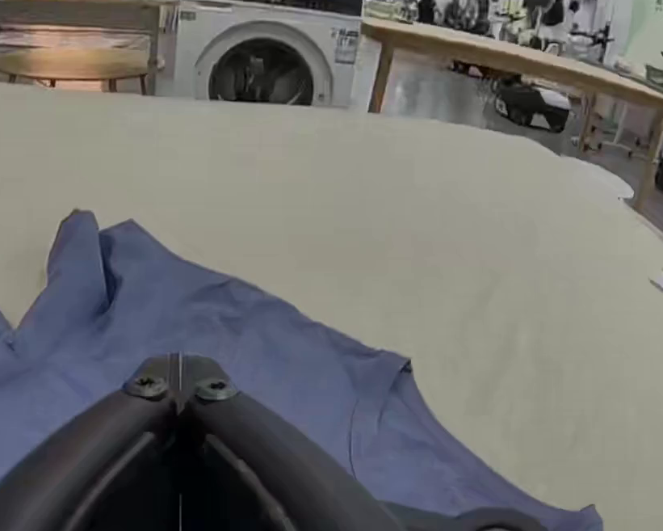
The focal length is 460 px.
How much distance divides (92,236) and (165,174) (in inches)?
8.89

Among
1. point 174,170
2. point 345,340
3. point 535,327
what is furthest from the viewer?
point 174,170

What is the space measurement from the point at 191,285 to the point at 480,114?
480.8 centimetres

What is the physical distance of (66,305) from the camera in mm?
320

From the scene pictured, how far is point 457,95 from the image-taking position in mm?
5147

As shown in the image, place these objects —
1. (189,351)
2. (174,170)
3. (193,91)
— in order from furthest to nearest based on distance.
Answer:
(193,91) → (174,170) → (189,351)

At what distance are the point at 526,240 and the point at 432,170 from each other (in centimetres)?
22.2

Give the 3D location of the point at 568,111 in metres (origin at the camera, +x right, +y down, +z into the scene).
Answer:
(2.314, -1.247, 3.931)

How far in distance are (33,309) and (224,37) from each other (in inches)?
48.49

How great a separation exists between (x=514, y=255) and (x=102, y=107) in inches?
28.55

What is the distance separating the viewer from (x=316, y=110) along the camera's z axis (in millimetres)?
963

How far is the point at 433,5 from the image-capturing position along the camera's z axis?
691.6 cm

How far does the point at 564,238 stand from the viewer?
2.138 ft

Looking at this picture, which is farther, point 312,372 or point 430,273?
point 430,273

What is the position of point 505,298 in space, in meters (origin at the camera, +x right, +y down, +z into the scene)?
(0.191, 0.042, 0.492)

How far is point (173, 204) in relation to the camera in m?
0.50

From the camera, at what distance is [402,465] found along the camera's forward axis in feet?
0.98

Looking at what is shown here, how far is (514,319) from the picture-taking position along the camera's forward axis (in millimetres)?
463

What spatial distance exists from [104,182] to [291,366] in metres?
0.34

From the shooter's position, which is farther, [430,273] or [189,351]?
[430,273]

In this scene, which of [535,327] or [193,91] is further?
[193,91]

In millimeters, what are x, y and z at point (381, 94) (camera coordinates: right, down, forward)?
(198, -584, 1560)

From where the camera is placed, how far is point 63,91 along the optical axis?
2.563ft
